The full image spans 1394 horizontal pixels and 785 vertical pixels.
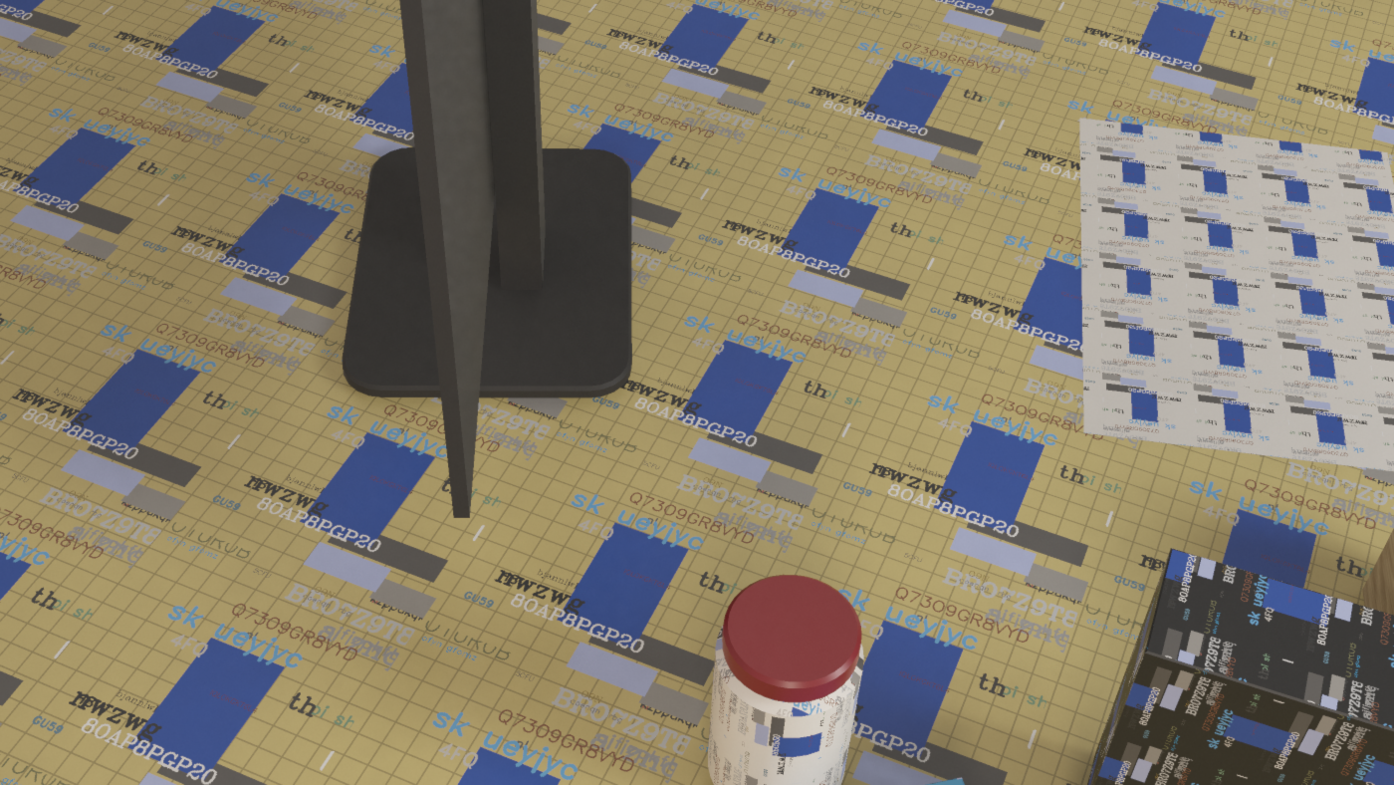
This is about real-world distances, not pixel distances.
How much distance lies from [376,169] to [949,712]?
0.52 meters

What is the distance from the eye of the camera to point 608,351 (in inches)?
41.43

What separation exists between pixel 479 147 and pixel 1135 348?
422 mm

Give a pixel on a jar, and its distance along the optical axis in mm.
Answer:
(785, 684), 770 mm

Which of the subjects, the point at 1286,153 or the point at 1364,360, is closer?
the point at 1364,360

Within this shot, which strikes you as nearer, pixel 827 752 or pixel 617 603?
pixel 827 752

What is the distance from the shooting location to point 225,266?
110.5cm

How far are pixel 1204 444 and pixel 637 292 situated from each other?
35.0cm

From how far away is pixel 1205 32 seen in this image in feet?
4.30

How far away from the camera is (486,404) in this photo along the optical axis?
1.03m

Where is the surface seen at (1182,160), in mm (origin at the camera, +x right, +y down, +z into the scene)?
(329, -157, 1208)

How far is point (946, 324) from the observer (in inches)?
42.99

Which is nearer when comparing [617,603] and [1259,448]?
[617,603]

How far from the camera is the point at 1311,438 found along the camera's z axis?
40.81 inches

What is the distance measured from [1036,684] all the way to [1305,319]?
0.34 metres

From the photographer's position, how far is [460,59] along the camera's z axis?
82.1 centimetres

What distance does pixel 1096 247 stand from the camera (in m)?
1.14

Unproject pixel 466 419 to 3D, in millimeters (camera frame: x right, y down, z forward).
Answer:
(-111, 13, 859)
